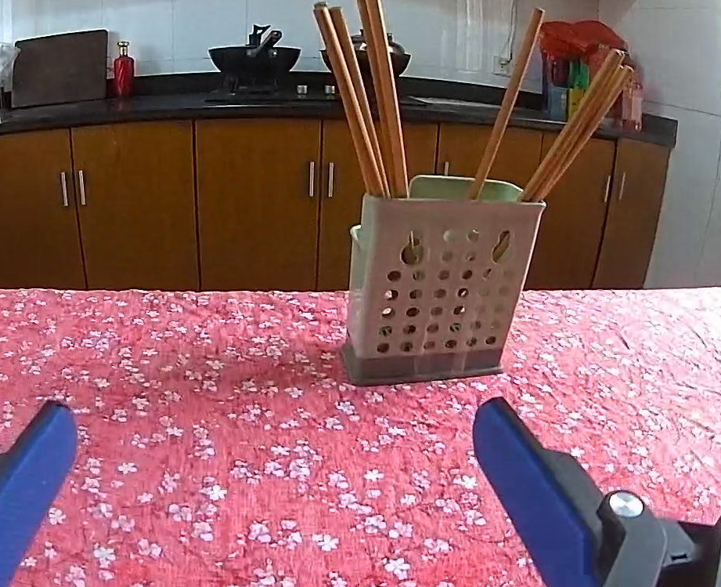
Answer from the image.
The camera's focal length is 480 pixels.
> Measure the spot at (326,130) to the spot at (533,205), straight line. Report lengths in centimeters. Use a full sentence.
The Euclidean distance from the spot at (326,130) to the spot at (533,205) measures 116.3 cm.
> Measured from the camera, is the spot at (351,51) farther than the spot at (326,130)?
no
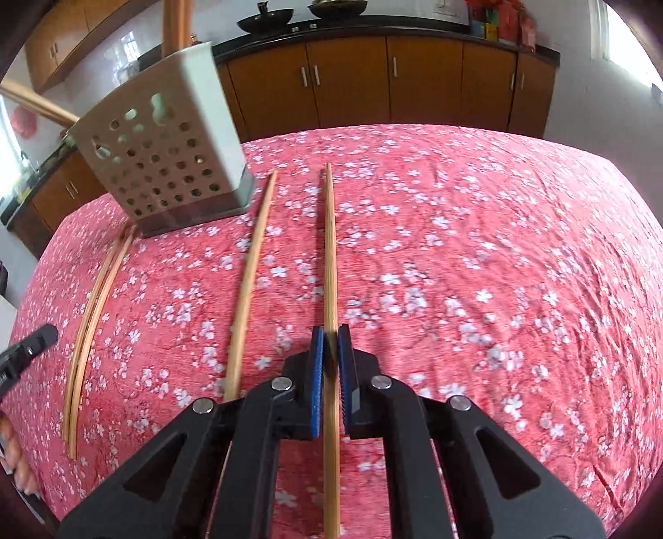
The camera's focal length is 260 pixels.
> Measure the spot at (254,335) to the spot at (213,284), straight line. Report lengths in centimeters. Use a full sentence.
The Euclidean distance from the spot at (254,335) to the spot at (213,284) measures 5.3 cm.
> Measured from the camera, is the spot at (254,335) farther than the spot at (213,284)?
no
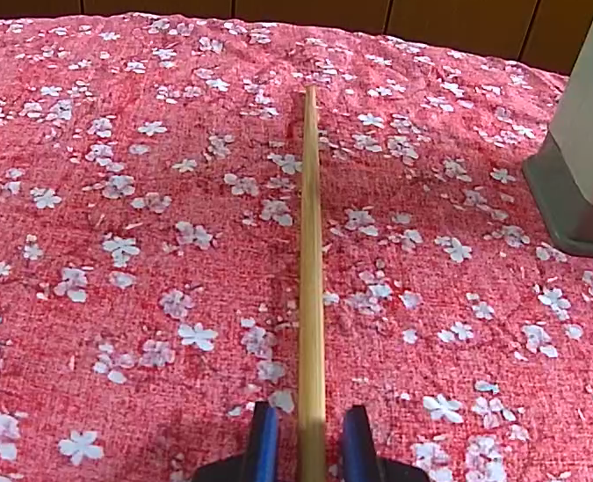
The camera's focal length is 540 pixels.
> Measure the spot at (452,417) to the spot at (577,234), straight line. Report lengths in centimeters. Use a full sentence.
The Euclidean distance from the spot at (452,417) to the spot at (577,234) measures 9.5 cm.
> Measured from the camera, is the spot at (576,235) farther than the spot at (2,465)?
yes
